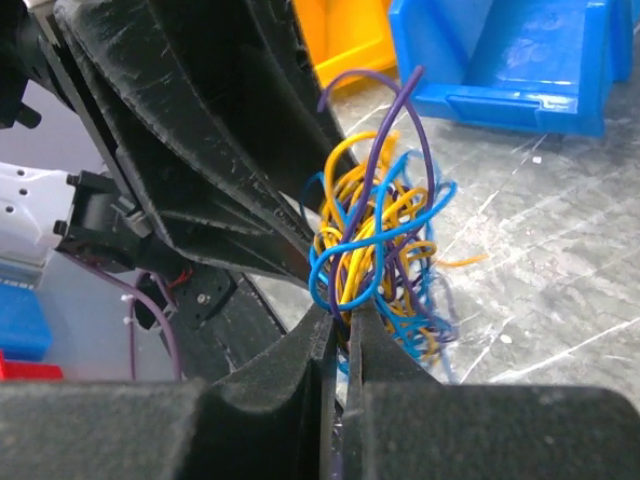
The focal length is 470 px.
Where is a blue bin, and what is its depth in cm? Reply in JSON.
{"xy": [522, 49], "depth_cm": 40.5}
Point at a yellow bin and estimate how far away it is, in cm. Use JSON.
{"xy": [341, 13], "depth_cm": 54.6}
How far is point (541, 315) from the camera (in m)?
0.334
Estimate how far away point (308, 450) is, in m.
0.065
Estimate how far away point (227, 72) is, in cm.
16.2
